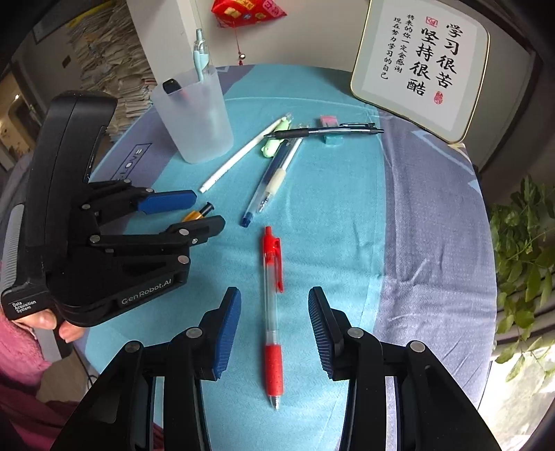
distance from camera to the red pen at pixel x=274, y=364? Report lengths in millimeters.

125 mm

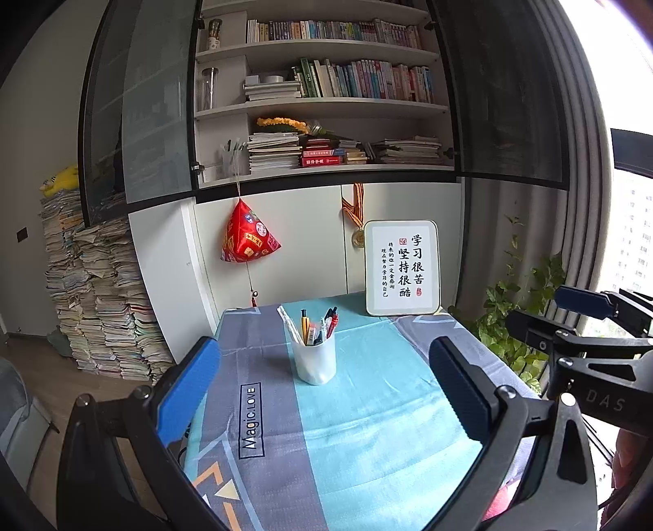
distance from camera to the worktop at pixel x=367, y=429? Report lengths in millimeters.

313 mm

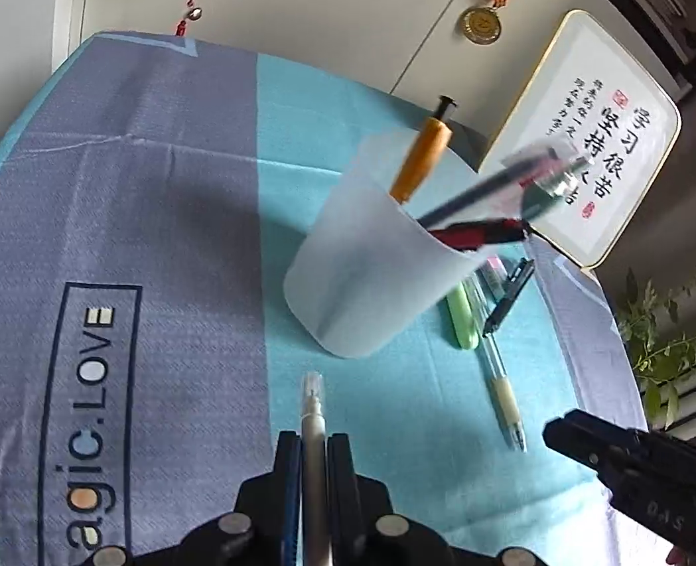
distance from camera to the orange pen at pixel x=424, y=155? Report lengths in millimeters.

173 mm

